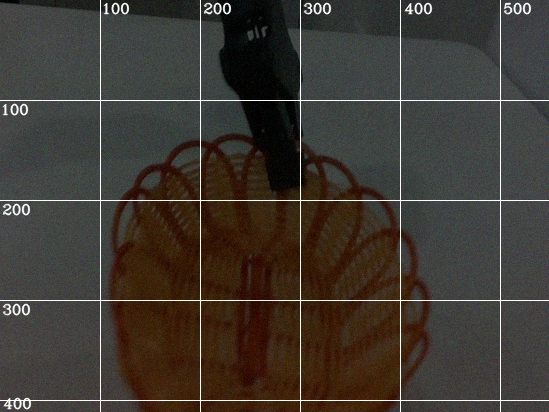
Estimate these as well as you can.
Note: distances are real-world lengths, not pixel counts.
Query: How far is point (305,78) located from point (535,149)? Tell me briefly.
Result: Just about 0.23 m.
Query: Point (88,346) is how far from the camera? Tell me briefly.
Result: About 0.38 m.
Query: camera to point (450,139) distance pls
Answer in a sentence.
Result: The camera is 0.65 m from point (450,139).
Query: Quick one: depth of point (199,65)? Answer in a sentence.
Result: It's 0.68 m away.
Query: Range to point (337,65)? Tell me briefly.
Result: Somewhere near 0.74 m.
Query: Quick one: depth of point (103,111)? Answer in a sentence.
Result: Point (103,111) sits about 0.58 m away.
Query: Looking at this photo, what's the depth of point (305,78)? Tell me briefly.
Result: Approximately 0.70 m.
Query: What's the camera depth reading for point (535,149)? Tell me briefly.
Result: Depth: 0.67 m.
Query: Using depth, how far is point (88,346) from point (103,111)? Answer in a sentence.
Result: They're about 0.26 m apart.
